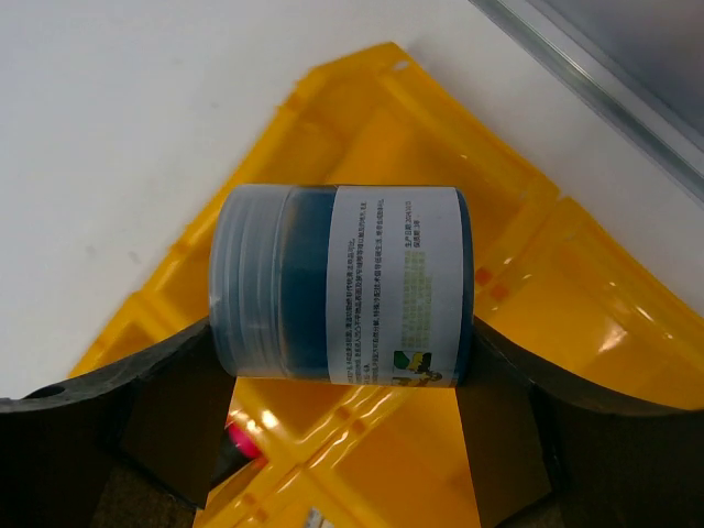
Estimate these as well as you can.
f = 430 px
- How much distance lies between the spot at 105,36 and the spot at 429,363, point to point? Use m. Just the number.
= 0.319
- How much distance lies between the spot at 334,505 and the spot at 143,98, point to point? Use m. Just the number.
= 0.278
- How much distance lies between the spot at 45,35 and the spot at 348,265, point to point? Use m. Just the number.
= 0.333
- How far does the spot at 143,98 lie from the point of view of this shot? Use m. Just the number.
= 0.291
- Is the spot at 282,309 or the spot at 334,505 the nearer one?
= spot at 282,309
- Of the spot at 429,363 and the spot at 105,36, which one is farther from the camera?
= spot at 105,36
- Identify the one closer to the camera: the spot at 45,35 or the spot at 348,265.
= spot at 348,265
